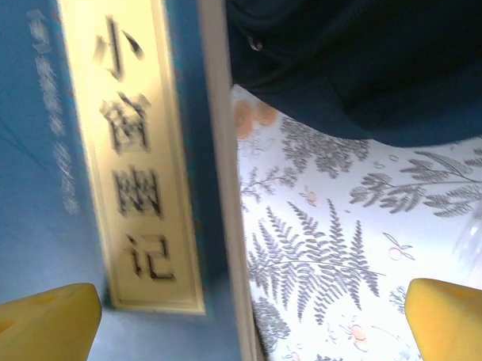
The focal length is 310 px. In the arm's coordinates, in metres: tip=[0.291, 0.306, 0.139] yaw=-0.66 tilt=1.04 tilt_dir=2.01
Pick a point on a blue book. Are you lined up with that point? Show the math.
Blue book: at (115, 178)
Spot straight below the gripper: (252, 295)
Error right in the picture ≈ -0.017 m
Error up in the picture ≈ 0.036 m
Picture right, in the arm's axes = (cos(yaw), sin(yaw)) = (cos(-0.66), sin(-0.66)) = (0.790, -0.613)
Picture up, in the arm's axes = (-sin(yaw), cos(yaw)) = (0.613, 0.790)
Move = error right × picture right + error up × picture up = -0.017 × (0.790, -0.613) + 0.036 × (0.613, 0.790) = (0.009, 0.039) m
Goal = tip + move = (0.291, 0.306) + (0.009, 0.039) = (0.300, 0.345) m
Distance to move = √(0.009² + 0.039²) = 0.040 m
Lined up (within 0.02 m)? 0.040 ≥ 0.02, so no
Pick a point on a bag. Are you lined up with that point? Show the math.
Bag: at (393, 66)
Spot straight below the gripper: (252, 295)
Error right in the picture ≈ 0.008 m
Error up in the picture ≈ 0.076 m
Picture right, in the arm's axes = (cos(yaw), sin(yaw)) = (cos(-0.66), sin(-0.66)) = (0.790, -0.613)
Picture up, in the arm's axes = (-sin(yaw), cos(yaw)) = (0.613, 0.790)
Move = error right × picture right + error up × picture up = 0.008 × (0.790, -0.613) + 0.076 × (0.613, 0.790) = (0.053, 0.055) m
Goal = tip + move = (0.291, 0.306) + (0.053, 0.055) = (0.344, 0.361) m
Distance to move = √(0.053² + 0.055²) = 0.076 m
Lined up (within 0.02 m)? 0.076 ≥ 0.02, so no
